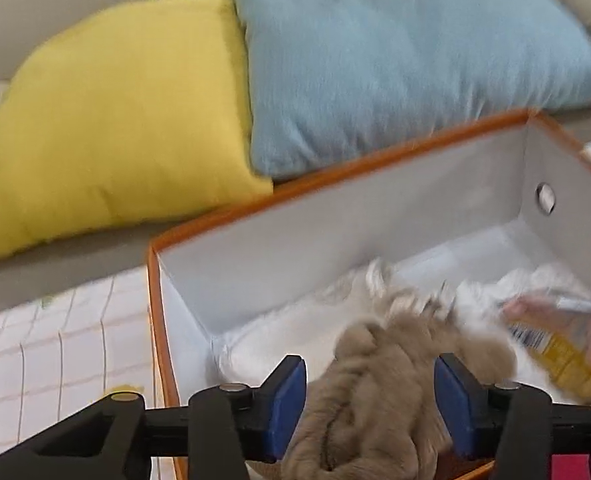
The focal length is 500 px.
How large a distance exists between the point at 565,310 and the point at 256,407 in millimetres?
226

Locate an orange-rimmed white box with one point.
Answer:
[343,163]

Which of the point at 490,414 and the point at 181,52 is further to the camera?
the point at 181,52

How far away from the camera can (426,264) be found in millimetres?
397

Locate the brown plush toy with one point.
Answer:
(376, 429)

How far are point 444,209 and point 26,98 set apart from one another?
545mm

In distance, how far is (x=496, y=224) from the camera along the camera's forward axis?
1.326 feet

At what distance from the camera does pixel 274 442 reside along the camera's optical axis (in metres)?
0.099

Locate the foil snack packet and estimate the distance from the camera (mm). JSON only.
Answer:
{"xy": [556, 343], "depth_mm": 265}

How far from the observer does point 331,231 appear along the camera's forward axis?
35.8 cm

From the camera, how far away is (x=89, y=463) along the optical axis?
0.070m

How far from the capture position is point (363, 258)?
0.386m

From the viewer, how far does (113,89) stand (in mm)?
521

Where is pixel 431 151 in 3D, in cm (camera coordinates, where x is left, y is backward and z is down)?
(-9.4, -33.5, -6.3)

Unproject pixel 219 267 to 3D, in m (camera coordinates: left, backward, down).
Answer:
(0.055, -0.350, 0.019)

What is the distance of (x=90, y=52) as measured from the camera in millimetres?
596

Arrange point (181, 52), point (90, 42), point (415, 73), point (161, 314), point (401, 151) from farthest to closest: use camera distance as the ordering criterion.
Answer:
point (90, 42), point (181, 52), point (415, 73), point (401, 151), point (161, 314)

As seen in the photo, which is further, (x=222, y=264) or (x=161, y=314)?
(x=222, y=264)

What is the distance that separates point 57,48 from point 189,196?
15.86 inches

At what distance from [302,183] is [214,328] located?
141mm
